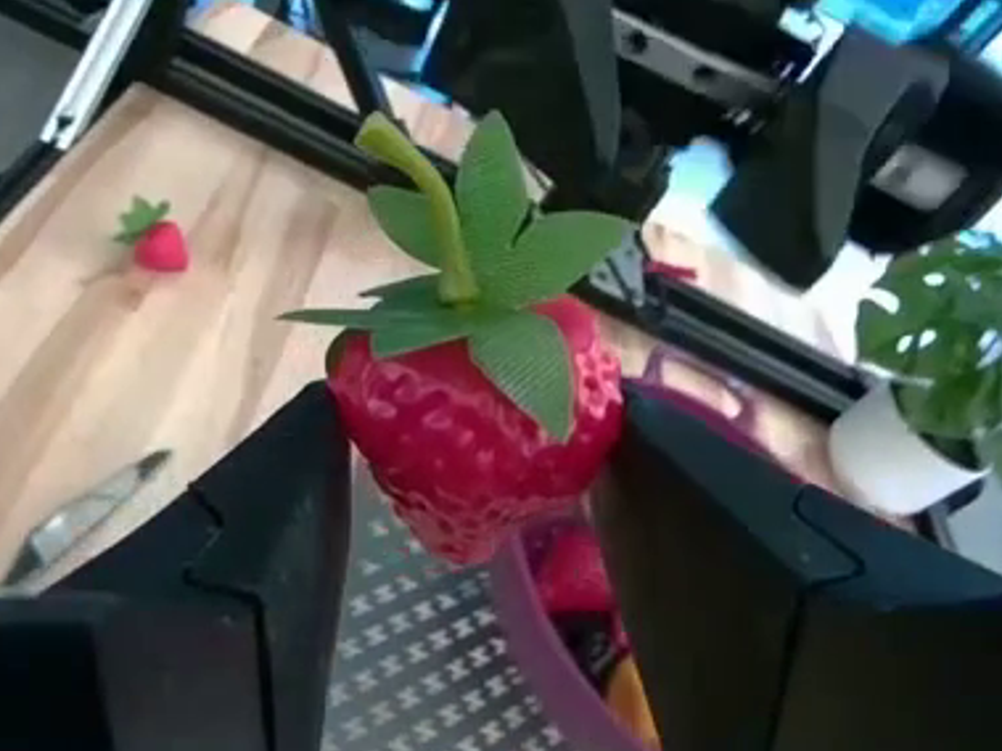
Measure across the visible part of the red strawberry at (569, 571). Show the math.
Actual size ≈ 2.7 cm
Edge pixels: (559, 535), (580, 611)
Size in pixels = √((580 − 559)² + (611 − 535)²) = 79 px
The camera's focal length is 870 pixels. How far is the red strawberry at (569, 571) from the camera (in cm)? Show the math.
Depth = focal length × actual size ÷ size in pixels = 870 × 2.7 ÷ 79 = 29.7 cm
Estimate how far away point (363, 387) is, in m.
0.095
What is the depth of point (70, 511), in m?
0.414
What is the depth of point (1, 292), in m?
0.482
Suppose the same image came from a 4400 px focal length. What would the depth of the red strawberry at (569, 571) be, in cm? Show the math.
Depth = focal length × actual size ÷ size in pixels = 4400 × 2.7 ÷ 79 = 150.4 cm
